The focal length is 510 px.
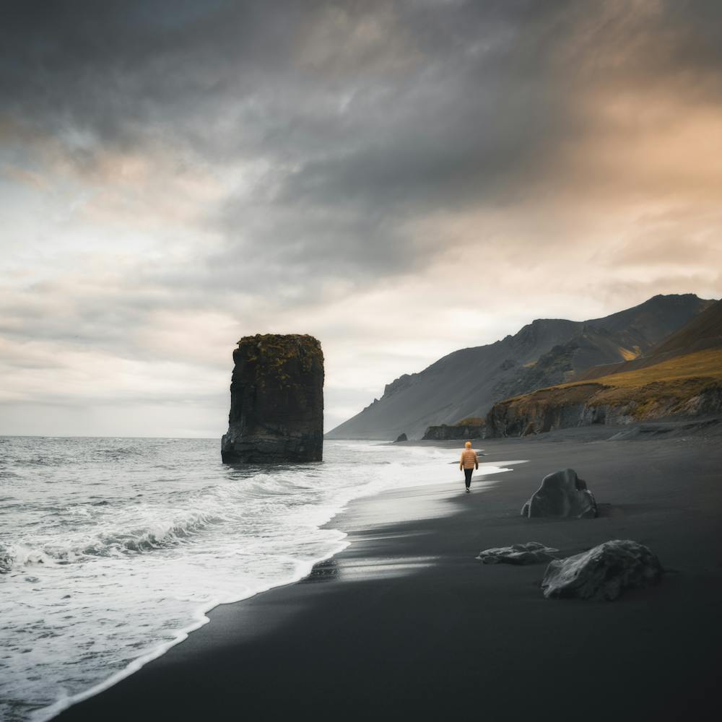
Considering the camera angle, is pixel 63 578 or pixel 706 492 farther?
pixel 706 492

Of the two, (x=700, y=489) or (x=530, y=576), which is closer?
(x=530, y=576)

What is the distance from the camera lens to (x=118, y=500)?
705 inches

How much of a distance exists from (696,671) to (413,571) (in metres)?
4.05

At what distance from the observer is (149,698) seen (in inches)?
147

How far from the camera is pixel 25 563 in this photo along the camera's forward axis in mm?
8945

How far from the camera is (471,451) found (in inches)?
744

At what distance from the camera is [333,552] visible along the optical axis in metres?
9.10

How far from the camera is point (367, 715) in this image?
3230mm

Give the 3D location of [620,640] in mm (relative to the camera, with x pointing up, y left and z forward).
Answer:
(-2143, -1988, 3938)

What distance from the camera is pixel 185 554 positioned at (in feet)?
31.7

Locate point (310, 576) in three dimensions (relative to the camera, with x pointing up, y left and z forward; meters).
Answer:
(-3.10, 0.72, 7.39)

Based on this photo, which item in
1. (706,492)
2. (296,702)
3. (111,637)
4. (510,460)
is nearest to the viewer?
(296,702)

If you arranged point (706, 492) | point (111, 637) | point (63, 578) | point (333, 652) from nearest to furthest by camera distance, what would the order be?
point (333, 652) → point (111, 637) → point (63, 578) → point (706, 492)

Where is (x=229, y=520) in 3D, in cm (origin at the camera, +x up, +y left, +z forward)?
(-426, 349, 1368)

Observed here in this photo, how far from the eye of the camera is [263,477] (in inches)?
947

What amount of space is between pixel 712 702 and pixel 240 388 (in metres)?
47.7

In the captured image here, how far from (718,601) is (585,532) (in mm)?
3765

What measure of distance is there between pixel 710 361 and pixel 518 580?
86.0 metres

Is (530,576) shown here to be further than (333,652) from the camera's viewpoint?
Yes

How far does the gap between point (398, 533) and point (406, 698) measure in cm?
744

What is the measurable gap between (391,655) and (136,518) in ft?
36.1

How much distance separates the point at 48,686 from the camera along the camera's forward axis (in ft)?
13.4
